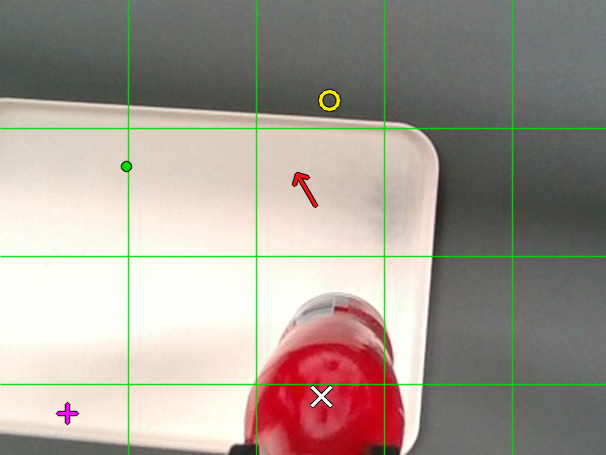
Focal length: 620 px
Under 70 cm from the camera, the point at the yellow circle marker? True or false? true
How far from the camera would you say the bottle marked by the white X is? approx. 14.8 cm
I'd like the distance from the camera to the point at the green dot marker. approx. 50.3 cm
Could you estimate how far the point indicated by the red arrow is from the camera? approx. 48.9 cm
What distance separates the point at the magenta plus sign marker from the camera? approx. 49.8 cm
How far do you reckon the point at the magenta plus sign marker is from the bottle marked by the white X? approx. 41.4 cm
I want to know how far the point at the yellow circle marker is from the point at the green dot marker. approx. 16.9 cm
